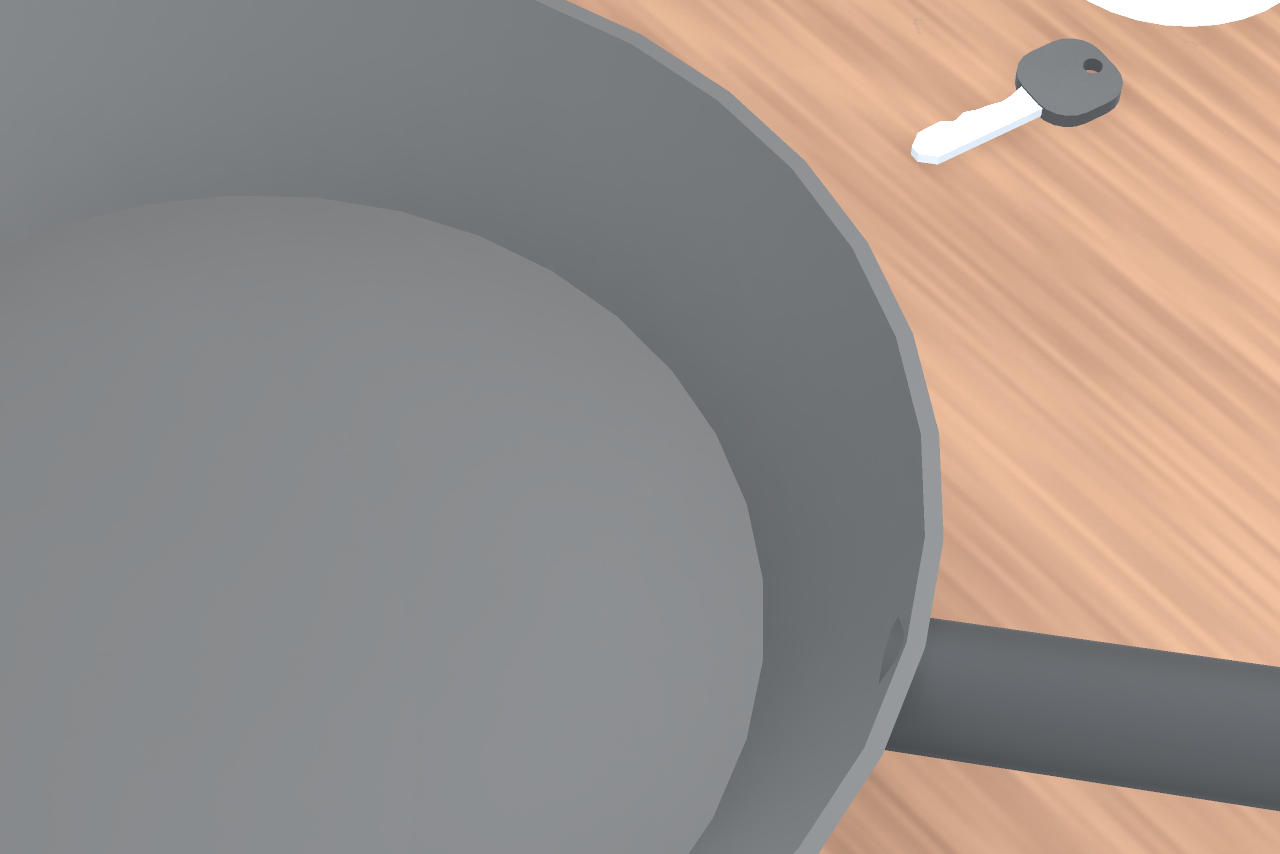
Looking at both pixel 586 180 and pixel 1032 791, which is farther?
pixel 586 180

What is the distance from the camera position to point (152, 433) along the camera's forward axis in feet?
1.825

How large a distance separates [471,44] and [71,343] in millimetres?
92

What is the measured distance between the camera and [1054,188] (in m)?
0.599

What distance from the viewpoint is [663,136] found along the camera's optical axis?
1.835 ft

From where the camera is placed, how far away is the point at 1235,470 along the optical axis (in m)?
0.560

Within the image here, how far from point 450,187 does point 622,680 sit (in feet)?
0.359

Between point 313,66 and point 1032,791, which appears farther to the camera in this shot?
point 313,66

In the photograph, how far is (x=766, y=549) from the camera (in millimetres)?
540

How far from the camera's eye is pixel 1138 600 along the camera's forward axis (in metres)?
0.543

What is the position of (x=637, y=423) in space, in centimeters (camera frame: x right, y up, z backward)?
(0.0, 0.1, -55.9)

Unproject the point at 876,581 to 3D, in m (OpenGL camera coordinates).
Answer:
(0.038, -0.025, -0.504)

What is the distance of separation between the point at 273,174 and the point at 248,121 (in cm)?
1.1

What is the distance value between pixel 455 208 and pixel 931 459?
0.123 meters

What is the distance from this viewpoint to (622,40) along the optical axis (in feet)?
1.835

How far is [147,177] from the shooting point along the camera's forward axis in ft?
1.923

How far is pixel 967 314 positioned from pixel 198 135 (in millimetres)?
148

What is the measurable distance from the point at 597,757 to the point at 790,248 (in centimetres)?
9.6

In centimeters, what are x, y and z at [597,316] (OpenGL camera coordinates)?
(-0.8, 2.0, -57.4)

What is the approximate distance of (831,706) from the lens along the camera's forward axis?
495mm
